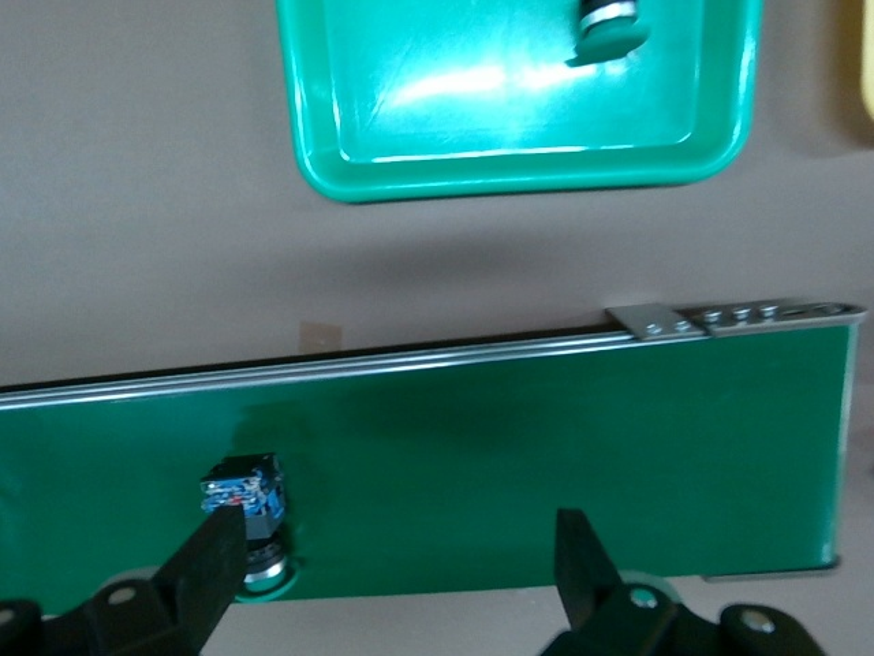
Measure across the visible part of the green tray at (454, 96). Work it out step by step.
Actual span ≈ 25.1 cm
Opposite edges: (290, 101), (751, 101)
Apparent span = 751 − 290 = 461 px
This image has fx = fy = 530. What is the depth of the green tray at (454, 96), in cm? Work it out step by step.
Depth = focal length × actual span / apparent span = 530 × 25.1 / 461 = 28.9 cm
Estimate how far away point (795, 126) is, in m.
0.302
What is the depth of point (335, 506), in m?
0.313
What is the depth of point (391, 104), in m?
0.312
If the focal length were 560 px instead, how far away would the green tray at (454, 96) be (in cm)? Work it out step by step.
Depth = focal length × actual span / apparent span = 560 × 25.1 / 461 = 30.5 cm
